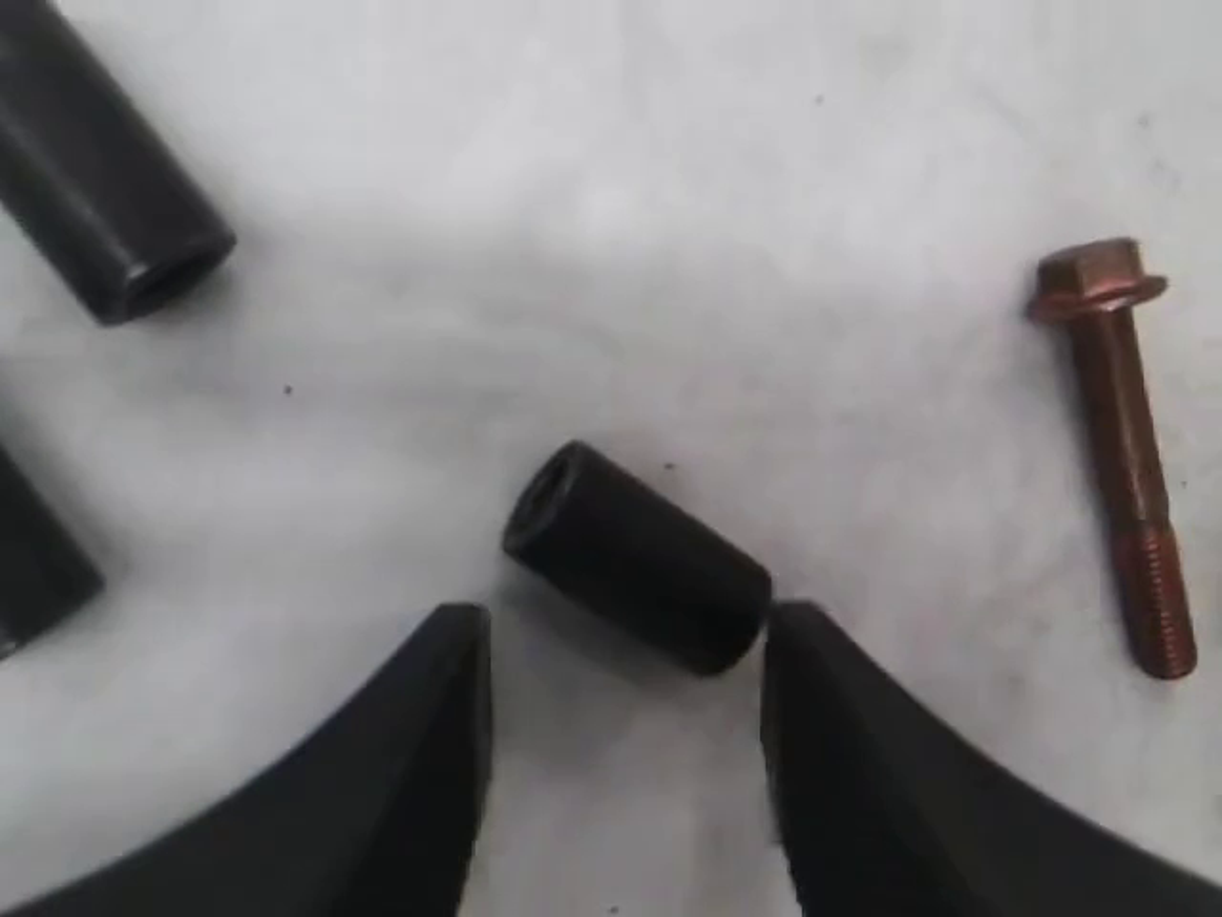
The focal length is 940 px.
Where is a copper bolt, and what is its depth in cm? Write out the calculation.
Location: (1121, 459)
Edge pixels: (1092, 243), (1124, 633)
Size in pixels = √((1124 − 1092)² + (633 − 243)²) = 391 px
Real size ≈ 6.8 cm
Distance = focal length × real size / size in pixels = 940 × 6.8 / 391 = 16.3 cm
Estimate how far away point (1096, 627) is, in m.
0.16
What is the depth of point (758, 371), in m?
0.14
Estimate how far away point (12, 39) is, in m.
0.10
